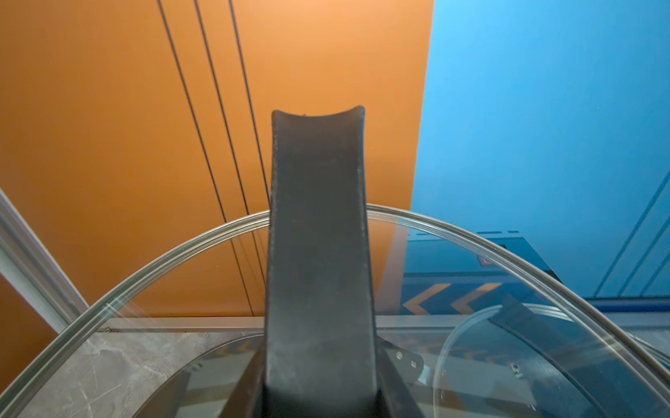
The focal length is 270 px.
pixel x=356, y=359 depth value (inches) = 2.8
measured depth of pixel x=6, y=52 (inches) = 10.9
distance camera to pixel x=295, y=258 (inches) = 3.1
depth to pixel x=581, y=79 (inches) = 12.2
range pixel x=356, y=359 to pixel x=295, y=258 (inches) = 1.2
